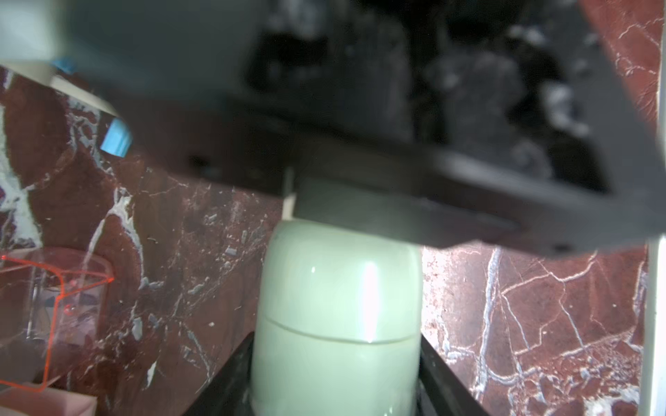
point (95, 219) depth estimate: 153 mm
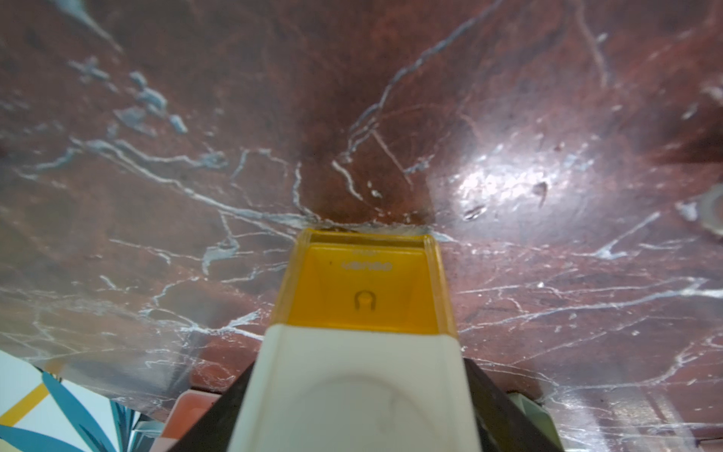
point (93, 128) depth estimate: 70 mm
